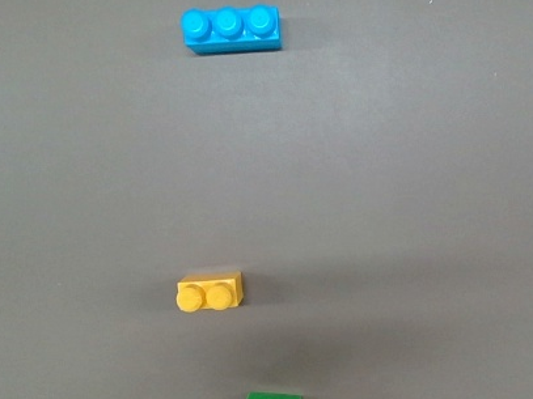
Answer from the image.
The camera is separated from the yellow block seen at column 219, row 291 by 53 cm.
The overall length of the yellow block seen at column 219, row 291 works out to 7 cm.
